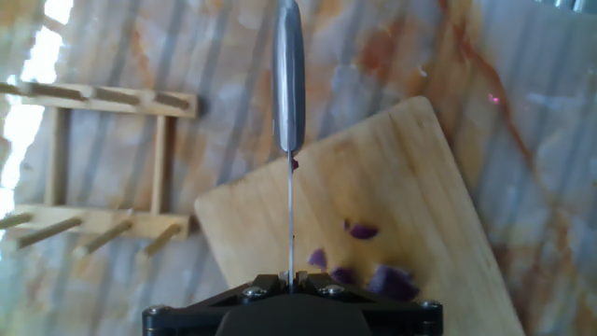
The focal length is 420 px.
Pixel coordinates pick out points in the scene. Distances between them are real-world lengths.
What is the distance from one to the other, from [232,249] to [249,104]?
0.445ft

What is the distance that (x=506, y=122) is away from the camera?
407 millimetres

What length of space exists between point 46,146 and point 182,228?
14.7 centimetres

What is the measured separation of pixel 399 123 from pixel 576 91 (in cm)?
18.0

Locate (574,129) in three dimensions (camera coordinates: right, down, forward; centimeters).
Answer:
(26.5, -3.4, 41.1)

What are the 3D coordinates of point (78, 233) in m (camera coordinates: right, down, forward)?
(-0.207, 0.065, 0.395)

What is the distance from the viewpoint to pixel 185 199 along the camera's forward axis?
39.8 cm

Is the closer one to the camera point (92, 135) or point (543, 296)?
point (92, 135)

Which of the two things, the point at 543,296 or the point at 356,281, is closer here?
the point at 356,281

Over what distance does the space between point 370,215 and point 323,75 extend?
138mm

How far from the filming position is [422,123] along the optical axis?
386 millimetres

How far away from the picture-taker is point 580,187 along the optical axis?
415 mm

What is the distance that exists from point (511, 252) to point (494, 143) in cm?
10.9

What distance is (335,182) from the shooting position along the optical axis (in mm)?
386

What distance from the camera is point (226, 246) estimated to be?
384 mm

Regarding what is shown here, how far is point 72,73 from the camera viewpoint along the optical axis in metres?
0.386

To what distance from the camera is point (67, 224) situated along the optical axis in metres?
0.374

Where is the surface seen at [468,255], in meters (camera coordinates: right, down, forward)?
(0.157, 0.085, 0.397)

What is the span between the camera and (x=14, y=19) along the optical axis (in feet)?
1.246

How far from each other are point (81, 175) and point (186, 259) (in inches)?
4.88

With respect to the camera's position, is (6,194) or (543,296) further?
(543,296)
